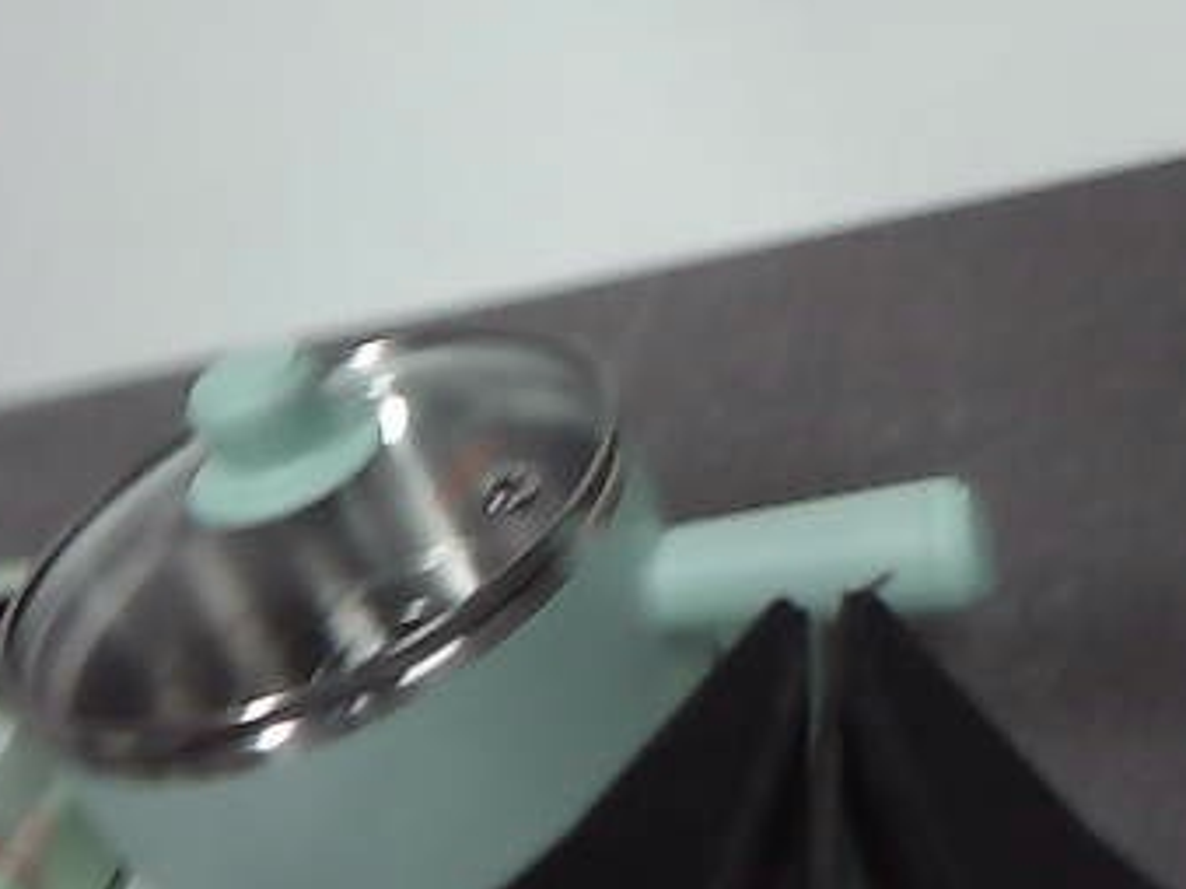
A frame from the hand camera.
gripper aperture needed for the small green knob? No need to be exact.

About 0.04 meters

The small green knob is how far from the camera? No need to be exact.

About 0.38 meters

